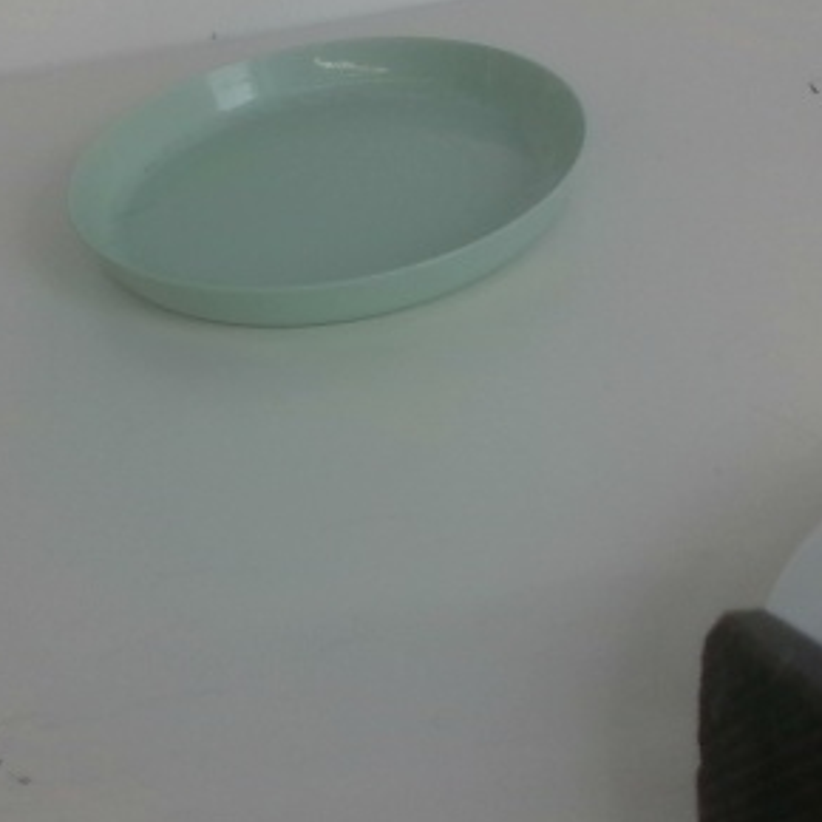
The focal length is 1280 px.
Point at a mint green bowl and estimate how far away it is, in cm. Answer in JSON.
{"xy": [341, 174], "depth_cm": 50.0}
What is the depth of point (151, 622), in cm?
32.6
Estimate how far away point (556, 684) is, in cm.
28.9
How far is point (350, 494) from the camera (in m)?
0.35
